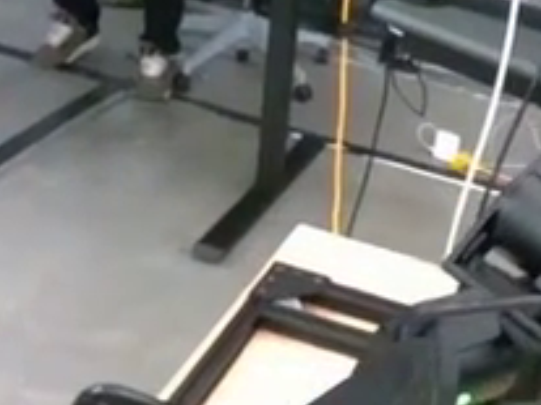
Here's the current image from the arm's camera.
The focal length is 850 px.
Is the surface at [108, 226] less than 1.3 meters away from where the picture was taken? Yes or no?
no
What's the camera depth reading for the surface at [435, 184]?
2.88 meters or so.
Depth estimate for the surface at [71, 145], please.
That's 2.96 meters.
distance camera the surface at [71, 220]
That's 2.60 meters.
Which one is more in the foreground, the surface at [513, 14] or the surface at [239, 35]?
It's the surface at [513, 14].
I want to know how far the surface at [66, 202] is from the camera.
About 2.68 meters from the camera.
